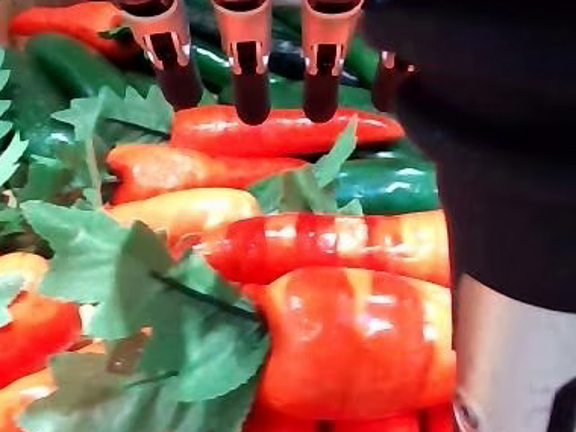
Which object has the greater depth, the spot at pixel (558,243) or the spot at pixel (322,111)?
Comparing the spot at pixel (558,243) with the spot at pixel (322,111), the object at greater depth is the spot at pixel (322,111).
Quick one: depth of the spot at pixel (534,290) (millimetres)?
The spot at pixel (534,290) is at a depth of 66 millimetres.
Estimate the distance between the camera and the spot at pixel (120,299). Measure in millimetres.
The depth of the spot at pixel (120,299) is 112 millimetres.
What depth does the camera see the spot at pixel (488,287) at (millimetres)?
In this image, the depth of the spot at pixel (488,287) is roughly 71 millimetres.
